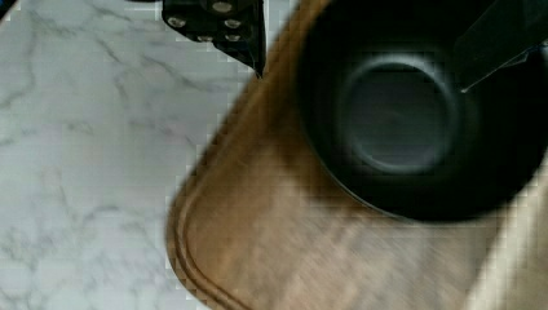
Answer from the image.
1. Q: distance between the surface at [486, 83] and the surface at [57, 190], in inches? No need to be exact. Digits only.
14
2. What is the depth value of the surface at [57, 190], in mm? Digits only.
322
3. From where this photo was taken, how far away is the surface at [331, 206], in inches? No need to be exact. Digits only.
12
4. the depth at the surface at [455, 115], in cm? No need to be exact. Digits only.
31
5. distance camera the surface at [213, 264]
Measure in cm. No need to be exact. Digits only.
30
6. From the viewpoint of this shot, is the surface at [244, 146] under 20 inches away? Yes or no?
Yes.
